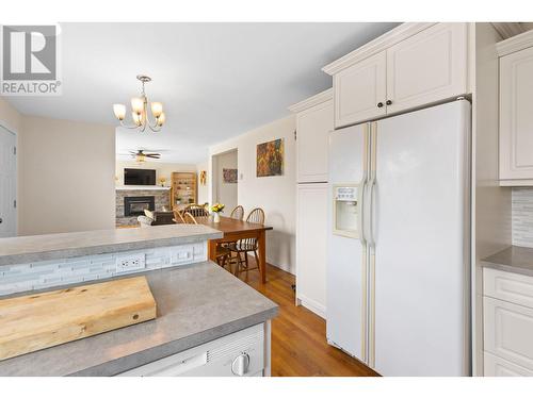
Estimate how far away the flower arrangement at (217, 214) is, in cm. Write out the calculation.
Edge pixels: (220, 203), (213, 222)
True span: about 30.0 cm
Span in pixels = sqrt((220 - 213)^2 + (222 - 203)^2) = 20 px
Focal length: about 250 px
Distance = focal length * true span / span in pixels = 250 * 30.0 / 20 = 375.0 cm
